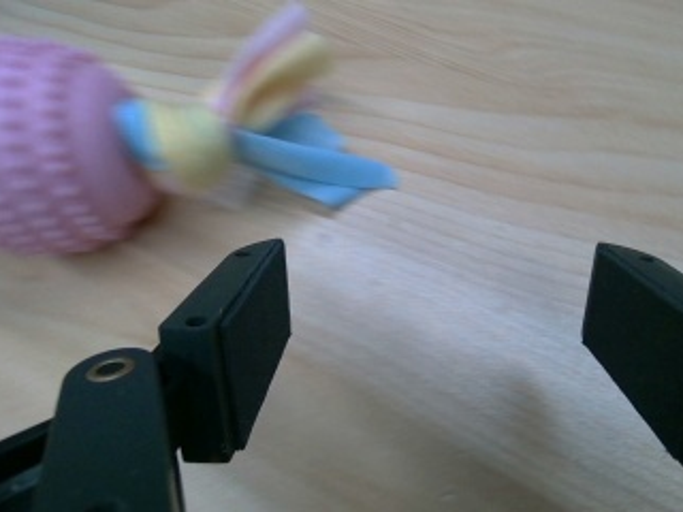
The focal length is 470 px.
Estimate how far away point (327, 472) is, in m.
0.112
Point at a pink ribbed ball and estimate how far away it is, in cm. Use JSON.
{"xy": [52, 193], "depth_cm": 11.0}
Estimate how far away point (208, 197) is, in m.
0.152
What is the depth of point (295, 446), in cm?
11.5
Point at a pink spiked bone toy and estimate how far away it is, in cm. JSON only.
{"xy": [71, 152], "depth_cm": 10.9}
